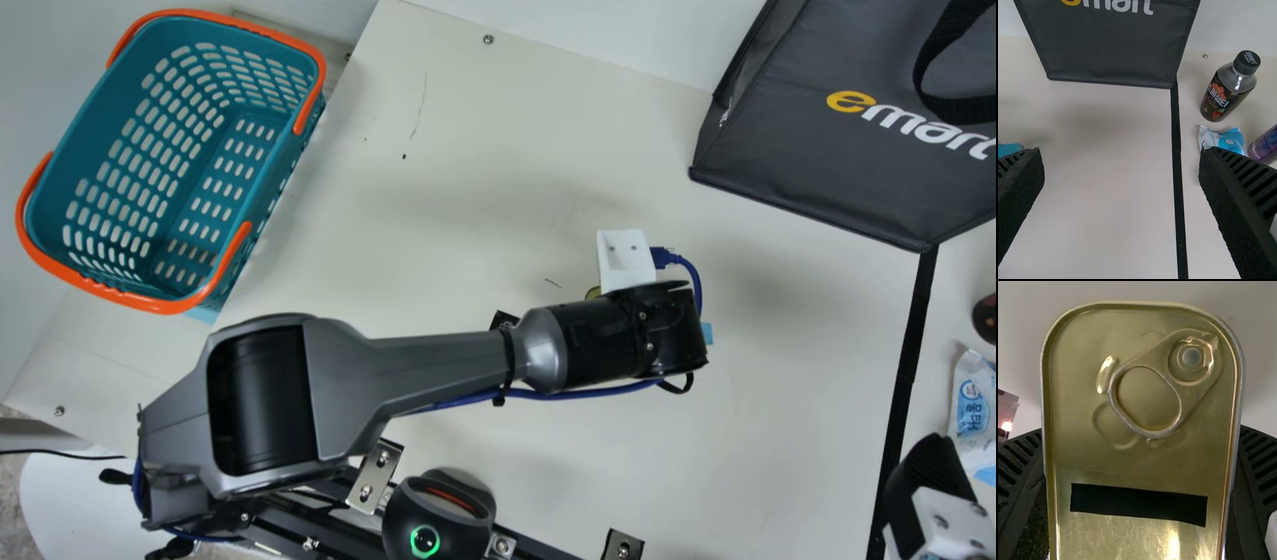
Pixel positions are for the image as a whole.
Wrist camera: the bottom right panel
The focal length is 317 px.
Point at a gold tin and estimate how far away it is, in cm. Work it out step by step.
Location: (1147, 458)
Edges: (1044, 452), (1237, 452)
Apparent size = 1237 - 1044 = 193 px
Real size ≈ 5.7 cm
Depth = focal length × real size / apparent size = 317 × 5.7 / 193 = 9.4 cm
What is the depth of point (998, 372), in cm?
14.9
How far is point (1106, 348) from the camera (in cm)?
9.0
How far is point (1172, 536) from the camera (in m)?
0.097
